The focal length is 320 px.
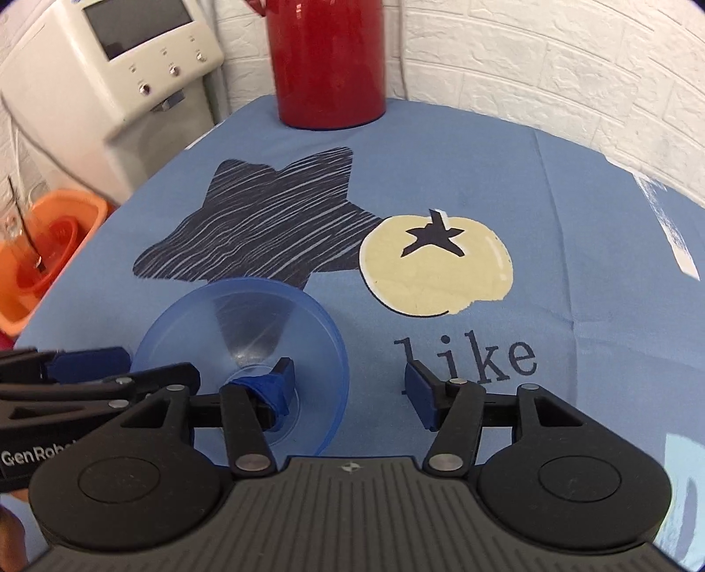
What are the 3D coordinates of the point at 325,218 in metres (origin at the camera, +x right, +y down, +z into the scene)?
(-0.021, -0.052, 0.249)

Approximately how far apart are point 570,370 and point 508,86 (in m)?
0.363

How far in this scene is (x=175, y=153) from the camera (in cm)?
46.3

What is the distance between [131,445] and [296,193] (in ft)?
0.807

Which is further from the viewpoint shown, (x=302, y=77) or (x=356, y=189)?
(x=302, y=77)

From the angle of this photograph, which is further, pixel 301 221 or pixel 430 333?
pixel 301 221

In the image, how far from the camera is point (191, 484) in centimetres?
4.5

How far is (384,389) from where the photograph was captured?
0.167 meters

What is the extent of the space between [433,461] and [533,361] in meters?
0.146

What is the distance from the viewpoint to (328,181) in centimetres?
27.9

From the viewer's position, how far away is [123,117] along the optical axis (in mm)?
285

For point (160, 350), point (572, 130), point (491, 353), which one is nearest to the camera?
point (160, 350)

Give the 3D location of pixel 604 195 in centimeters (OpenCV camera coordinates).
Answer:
(27.7, -10.1, 27.3)

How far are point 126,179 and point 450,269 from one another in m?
0.454

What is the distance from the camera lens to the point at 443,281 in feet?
0.684

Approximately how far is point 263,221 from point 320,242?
0.055 meters

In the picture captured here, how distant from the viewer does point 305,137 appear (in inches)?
13.16

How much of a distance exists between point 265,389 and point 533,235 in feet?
0.751

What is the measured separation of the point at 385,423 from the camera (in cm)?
15.6

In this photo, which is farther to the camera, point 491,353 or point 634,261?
point 634,261

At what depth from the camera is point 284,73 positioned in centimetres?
31.4

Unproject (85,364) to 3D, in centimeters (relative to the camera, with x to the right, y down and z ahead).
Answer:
(-14.9, 4.3, 13.5)

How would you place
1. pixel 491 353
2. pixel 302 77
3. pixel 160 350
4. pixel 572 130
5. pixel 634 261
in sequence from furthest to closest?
1. pixel 572 130
2. pixel 302 77
3. pixel 634 261
4. pixel 491 353
5. pixel 160 350
